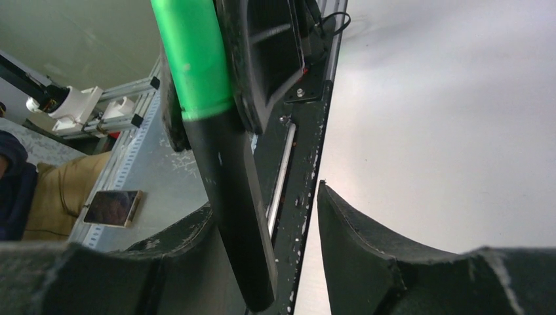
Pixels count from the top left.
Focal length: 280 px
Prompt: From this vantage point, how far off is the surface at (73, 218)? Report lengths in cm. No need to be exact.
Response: 84

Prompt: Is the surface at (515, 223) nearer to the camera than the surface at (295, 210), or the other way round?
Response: surface at (515, 223)

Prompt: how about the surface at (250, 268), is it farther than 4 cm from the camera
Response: Yes

